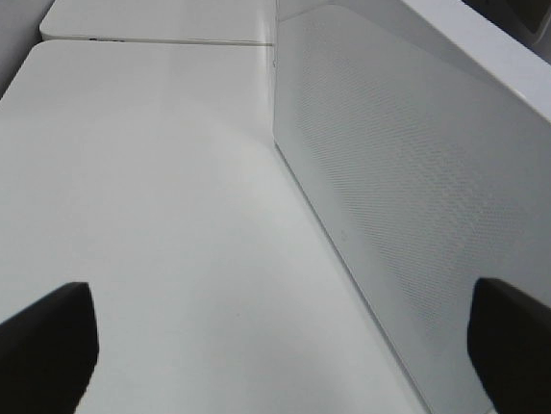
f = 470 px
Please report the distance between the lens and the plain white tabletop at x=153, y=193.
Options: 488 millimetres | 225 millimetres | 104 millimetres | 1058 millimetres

488 millimetres

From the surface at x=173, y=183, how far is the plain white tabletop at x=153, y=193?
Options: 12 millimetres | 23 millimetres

23 millimetres

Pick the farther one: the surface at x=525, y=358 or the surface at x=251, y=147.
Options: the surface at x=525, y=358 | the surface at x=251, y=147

the surface at x=251, y=147

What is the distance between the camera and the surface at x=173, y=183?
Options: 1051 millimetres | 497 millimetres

497 millimetres

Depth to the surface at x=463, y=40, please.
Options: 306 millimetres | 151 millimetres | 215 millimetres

215 millimetres

